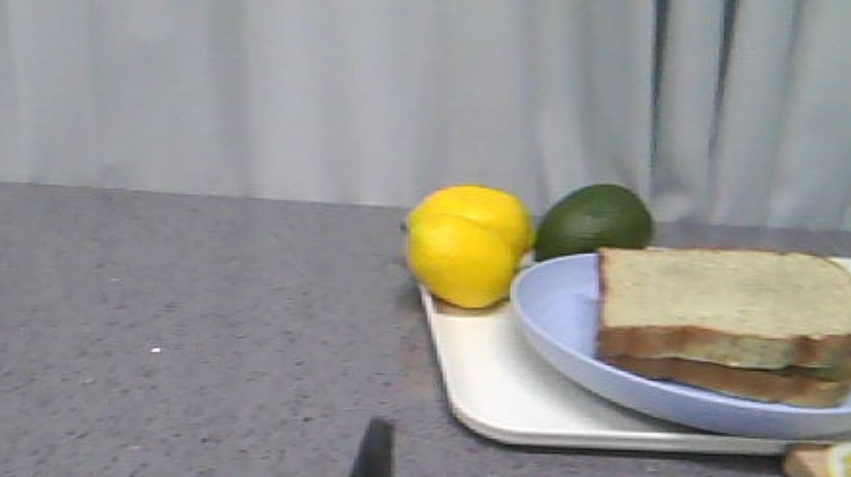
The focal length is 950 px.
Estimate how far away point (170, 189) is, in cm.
78.6
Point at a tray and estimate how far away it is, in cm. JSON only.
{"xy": [505, 393], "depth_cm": 53.5}
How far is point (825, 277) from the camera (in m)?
0.550
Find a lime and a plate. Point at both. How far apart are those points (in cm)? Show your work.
Lime: at (595, 216), depth ≈ 64.6 cm
Plate: at (553, 297), depth ≈ 62.1 cm
Gap in the image plane ≈ 6.5 cm
Depth gap = 64.6 − 62.1 = 2.5 cm
Total distance = √(gap in the image plane² + depth gap²) = √(6.5² + 2.5²) = 7.0 cm
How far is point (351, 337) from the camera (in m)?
0.580
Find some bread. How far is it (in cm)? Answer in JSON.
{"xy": [749, 308], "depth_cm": 52.8}
